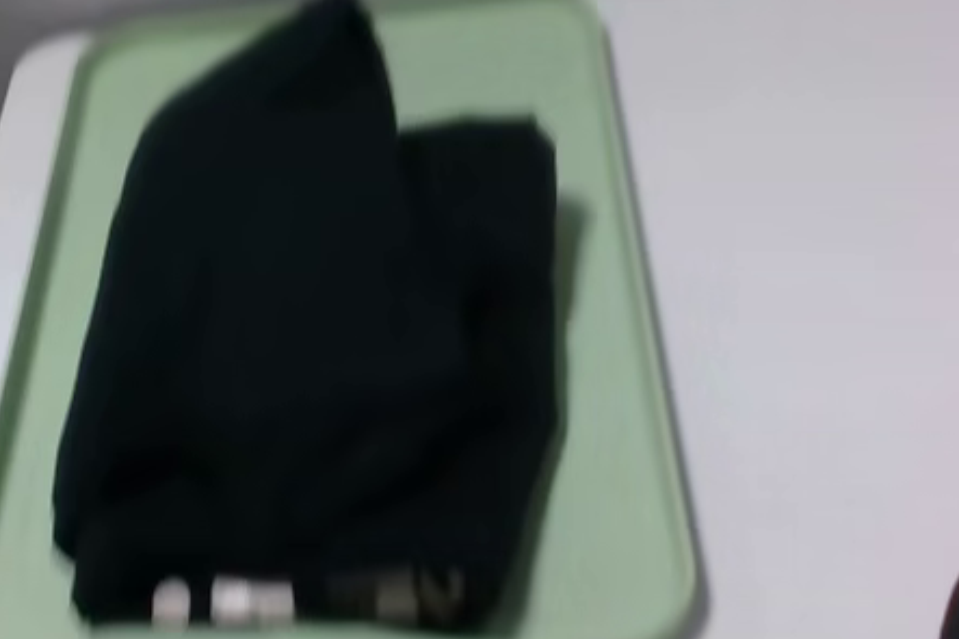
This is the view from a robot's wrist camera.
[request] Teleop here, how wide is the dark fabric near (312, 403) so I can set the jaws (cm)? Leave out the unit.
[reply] 17.1
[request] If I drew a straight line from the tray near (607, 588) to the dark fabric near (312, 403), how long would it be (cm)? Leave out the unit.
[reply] 11.3
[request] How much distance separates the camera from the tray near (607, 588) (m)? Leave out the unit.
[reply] 0.431
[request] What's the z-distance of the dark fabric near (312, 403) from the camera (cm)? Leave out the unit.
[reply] 43.7
